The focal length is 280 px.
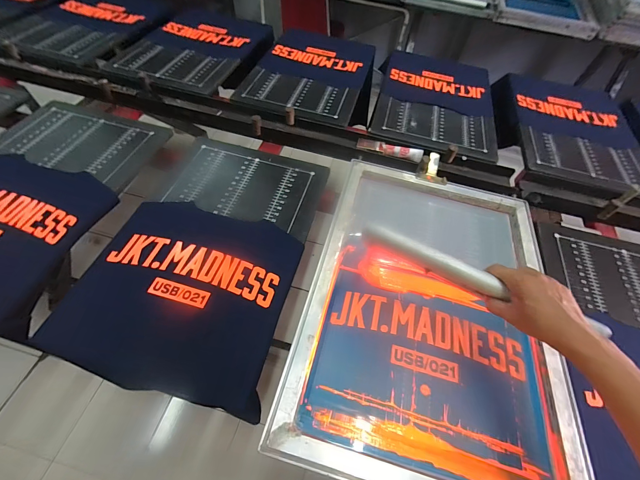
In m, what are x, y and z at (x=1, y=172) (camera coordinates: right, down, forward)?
(-0.718, -0.152, 0.635)

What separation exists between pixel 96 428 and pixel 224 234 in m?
1.023

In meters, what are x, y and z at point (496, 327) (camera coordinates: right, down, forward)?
(0.341, 0.169, 0.544)

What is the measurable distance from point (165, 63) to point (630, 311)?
1479 millimetres

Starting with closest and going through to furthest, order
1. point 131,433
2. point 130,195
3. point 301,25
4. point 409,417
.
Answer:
point 409,417 → point 130,195 → point 131,433 → point 301,25

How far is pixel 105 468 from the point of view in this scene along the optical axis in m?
0.998

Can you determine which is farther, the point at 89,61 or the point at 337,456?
the point at 89,61

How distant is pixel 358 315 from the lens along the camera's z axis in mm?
536

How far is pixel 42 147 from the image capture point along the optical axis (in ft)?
2.407

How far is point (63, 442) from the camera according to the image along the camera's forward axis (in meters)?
1.015

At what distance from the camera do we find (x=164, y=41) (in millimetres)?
1060

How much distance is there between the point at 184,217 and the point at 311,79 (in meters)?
0.677

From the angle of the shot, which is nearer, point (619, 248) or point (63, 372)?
point (619, 248)

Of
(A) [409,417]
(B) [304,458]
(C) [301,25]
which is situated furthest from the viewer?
(C) [301,25]

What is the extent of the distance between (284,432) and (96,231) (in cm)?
58.2

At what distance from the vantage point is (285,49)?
1083 mm

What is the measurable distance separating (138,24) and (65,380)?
4.687 ft

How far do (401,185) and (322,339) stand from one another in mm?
442

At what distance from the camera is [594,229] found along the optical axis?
0.741 metres

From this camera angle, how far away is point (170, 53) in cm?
103.0

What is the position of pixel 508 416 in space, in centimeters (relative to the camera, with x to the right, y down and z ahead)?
(30.6, 28.8, 45.9)

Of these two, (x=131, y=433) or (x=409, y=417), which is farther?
(x=131, y=433)

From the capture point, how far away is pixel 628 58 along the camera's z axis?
152.2 centimetres
